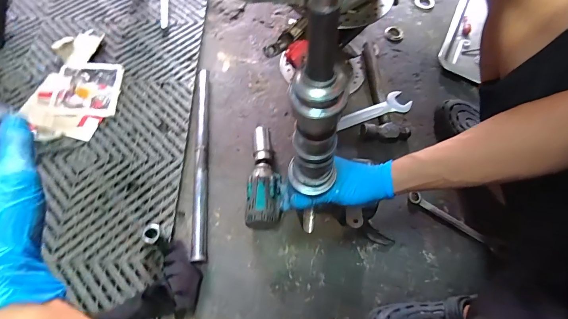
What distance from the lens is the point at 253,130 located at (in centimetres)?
72.1

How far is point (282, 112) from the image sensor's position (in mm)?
750

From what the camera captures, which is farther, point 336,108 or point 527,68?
point 527,68

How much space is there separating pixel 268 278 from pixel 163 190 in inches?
10.53

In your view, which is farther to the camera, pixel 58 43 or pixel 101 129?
pixel 58 43

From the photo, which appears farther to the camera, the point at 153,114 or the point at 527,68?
the point at 153,114

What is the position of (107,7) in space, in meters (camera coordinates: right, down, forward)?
(-0.478, -0.411, 0.855)

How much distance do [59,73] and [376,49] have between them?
0.770 m

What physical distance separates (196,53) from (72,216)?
456 mm

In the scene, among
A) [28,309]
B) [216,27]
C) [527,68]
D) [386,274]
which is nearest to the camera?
[28,309]

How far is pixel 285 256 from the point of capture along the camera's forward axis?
0.594m

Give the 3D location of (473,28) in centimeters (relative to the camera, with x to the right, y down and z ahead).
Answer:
(52.4, -36.1, 87.4)

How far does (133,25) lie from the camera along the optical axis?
0.828 metres

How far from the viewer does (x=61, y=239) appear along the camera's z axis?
57.5cm

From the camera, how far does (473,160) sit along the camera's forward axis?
373 millimetres

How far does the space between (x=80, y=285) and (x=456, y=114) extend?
80.4cm

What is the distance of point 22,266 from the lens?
0.210 m

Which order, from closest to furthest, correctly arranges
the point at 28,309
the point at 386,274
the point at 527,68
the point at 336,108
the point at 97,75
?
the point at 28,309
the point at 336,108
the point at 527,68
the point at 386,274
the point at 97,75

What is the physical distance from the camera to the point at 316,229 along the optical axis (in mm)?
616

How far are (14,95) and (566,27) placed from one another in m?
0.995

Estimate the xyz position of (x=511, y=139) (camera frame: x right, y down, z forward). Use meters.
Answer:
(0.254, -0.022, 0.354)

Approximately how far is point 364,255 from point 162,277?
14.37 inches

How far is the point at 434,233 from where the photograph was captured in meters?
0.621
